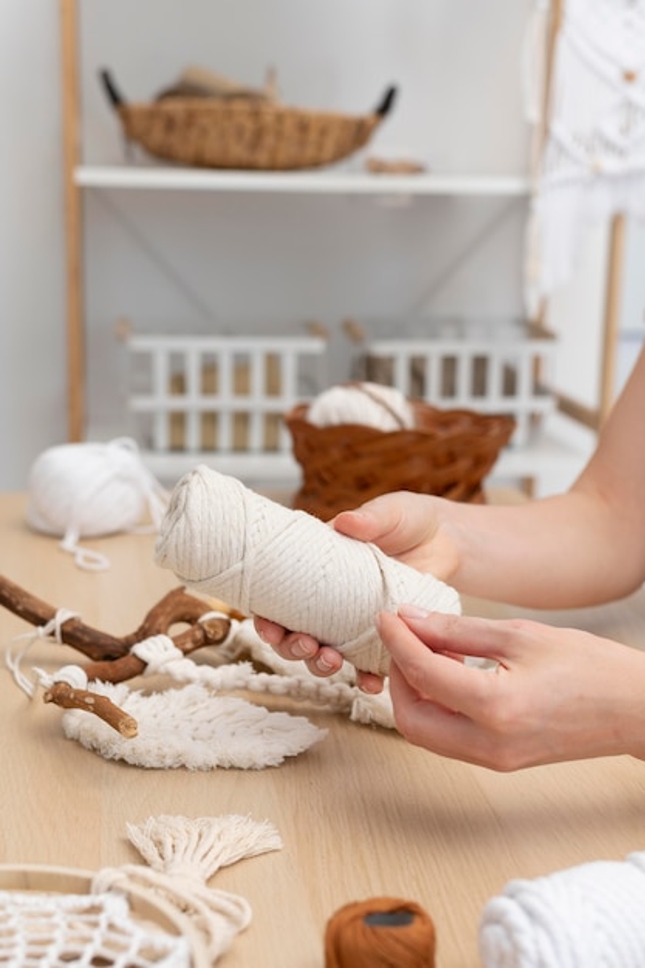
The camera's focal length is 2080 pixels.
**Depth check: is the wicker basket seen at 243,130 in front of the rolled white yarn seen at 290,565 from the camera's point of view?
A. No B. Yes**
A

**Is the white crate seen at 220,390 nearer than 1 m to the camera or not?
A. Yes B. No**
B

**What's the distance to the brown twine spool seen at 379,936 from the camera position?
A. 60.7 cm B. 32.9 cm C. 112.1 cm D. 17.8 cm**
C

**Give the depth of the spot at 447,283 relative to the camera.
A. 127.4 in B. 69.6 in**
A

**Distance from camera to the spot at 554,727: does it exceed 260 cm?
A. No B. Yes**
A

